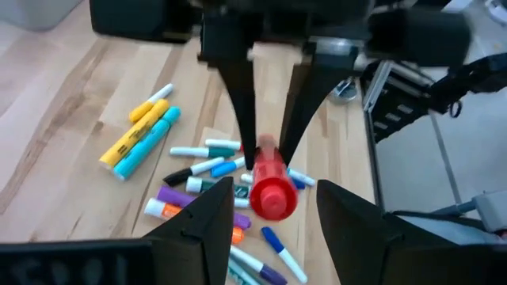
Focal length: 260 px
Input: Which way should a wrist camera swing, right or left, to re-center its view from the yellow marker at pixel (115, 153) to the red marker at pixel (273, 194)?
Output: right
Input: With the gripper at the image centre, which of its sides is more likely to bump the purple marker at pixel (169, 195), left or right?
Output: left
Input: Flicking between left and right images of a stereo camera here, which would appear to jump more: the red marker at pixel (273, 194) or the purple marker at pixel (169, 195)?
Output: the red marker
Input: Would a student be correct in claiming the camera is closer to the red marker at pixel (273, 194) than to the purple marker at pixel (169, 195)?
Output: yes
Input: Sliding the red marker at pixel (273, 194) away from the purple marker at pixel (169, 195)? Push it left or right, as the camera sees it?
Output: right
